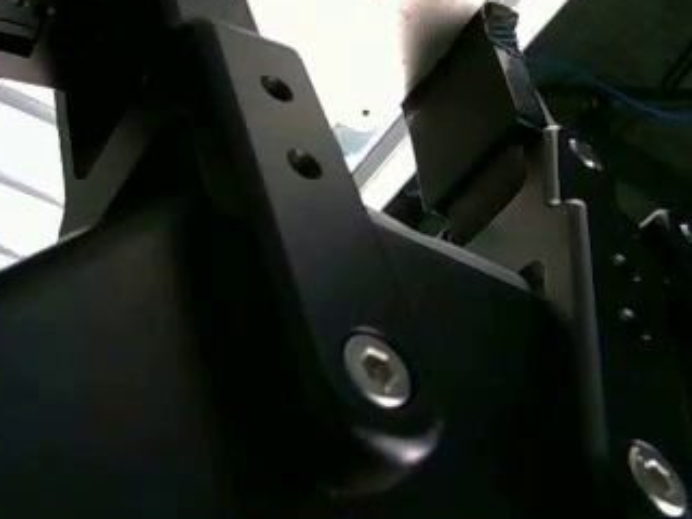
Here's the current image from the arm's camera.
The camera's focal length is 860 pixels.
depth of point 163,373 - 2.7 inches.
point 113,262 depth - 2.9 inches.
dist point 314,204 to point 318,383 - 0.8 inches.
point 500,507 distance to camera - 3.1 inches.
